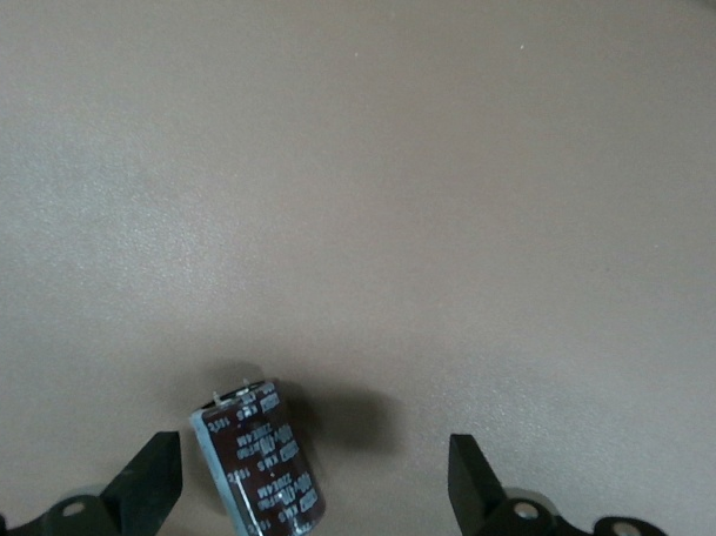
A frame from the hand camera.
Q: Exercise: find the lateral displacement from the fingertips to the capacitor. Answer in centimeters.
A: Left 1.5 cm.
